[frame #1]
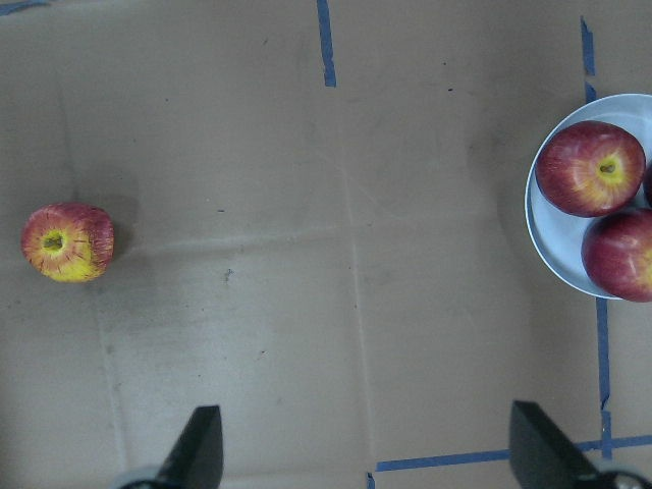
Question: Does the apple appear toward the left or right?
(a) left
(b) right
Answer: a

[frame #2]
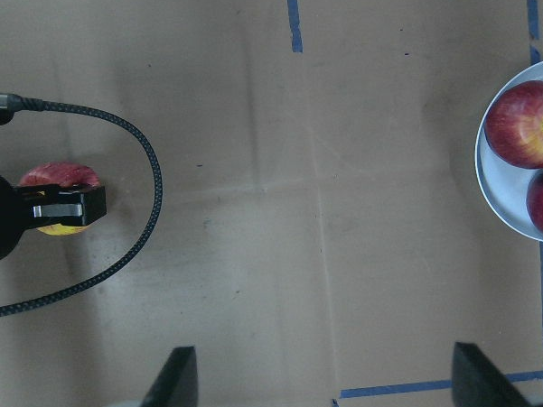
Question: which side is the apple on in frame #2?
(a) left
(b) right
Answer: b

